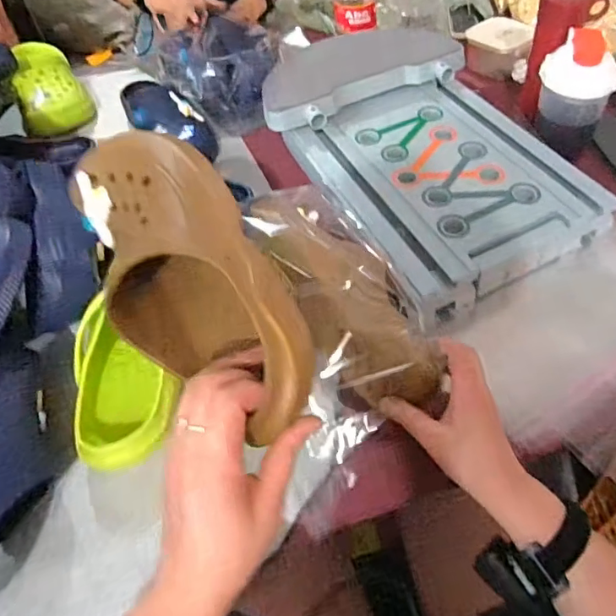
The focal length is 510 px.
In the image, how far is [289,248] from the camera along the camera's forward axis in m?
0.531

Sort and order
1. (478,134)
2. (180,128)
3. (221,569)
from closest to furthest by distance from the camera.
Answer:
(221,569) < (478,134) < (180,128)

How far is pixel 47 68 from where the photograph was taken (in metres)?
0.946

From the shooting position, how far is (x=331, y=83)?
73.7 centimetres

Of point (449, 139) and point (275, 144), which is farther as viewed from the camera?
point (275, 144)

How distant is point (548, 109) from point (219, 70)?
0.515m

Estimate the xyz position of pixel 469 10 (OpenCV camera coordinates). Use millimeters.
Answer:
(374, -690, 1064)

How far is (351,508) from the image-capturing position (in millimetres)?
477

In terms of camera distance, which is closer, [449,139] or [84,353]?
[84,353]

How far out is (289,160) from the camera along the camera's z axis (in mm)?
825

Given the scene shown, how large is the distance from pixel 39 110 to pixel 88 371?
560 mm

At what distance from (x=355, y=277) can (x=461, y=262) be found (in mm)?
142

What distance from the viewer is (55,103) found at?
35.48 inches

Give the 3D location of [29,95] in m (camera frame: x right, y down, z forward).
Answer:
(-0.476, -0.374, 0.900)

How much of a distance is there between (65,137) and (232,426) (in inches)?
31.98

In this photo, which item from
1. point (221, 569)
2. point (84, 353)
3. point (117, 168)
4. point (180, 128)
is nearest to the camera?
point (221, 569)

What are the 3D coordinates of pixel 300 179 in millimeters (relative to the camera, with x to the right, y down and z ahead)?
(-9, -205, 790)

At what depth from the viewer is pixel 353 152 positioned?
0.712 metres

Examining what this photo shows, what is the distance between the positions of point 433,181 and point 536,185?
0.133 metres

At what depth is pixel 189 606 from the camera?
1.061ft

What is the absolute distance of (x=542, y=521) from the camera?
410mm

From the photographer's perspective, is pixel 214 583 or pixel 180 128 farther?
pixel 180 128

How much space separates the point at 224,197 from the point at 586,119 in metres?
0.540
